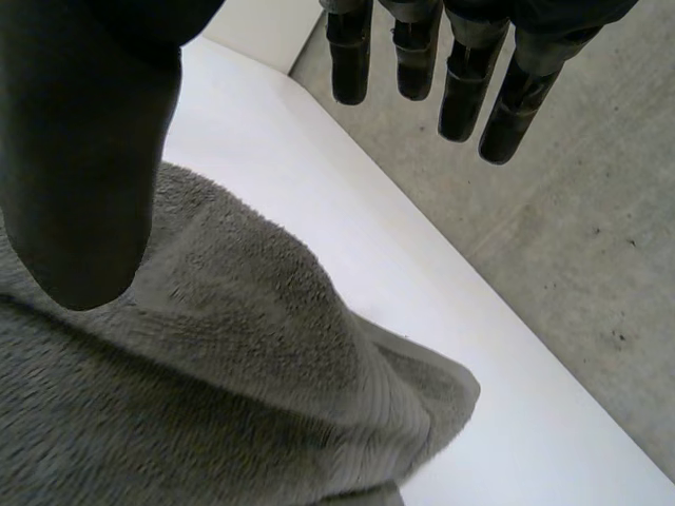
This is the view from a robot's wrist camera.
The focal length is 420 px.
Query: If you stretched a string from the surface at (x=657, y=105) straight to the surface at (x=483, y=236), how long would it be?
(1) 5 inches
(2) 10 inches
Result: (2) 10 inches
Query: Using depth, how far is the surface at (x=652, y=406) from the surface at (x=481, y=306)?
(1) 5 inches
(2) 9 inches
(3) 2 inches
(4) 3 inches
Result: (2) 9 inches
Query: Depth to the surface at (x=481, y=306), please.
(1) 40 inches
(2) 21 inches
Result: (2) 21 inches
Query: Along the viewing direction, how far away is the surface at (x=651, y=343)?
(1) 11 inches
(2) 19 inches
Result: (2) 19 inches
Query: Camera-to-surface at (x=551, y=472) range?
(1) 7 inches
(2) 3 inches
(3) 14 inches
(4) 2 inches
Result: (3) 14 inches
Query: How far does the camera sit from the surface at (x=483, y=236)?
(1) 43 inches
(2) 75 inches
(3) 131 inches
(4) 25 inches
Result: (4) 25 inches
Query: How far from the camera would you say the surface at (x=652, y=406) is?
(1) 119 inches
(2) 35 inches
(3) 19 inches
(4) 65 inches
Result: (3) 19 inches
